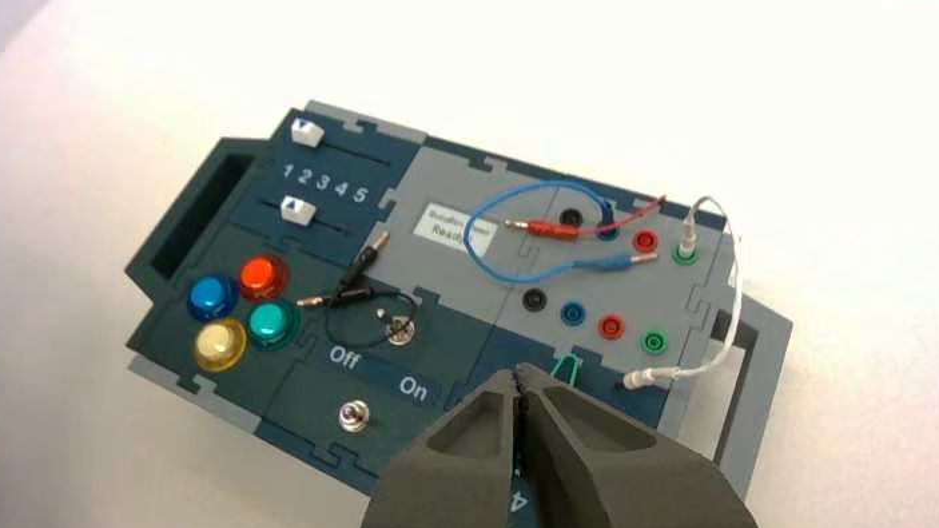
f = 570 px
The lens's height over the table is 382 millimetres.
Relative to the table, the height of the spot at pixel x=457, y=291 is 85 millimetres.
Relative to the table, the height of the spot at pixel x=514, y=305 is 86 millimetres.
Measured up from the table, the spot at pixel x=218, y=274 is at 87 millimetres.
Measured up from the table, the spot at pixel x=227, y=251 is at 87 millimetres.
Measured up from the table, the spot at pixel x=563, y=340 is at 86 millimetres.
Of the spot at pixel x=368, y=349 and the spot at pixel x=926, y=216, the spot at pixel x=926, y=216 is lower.
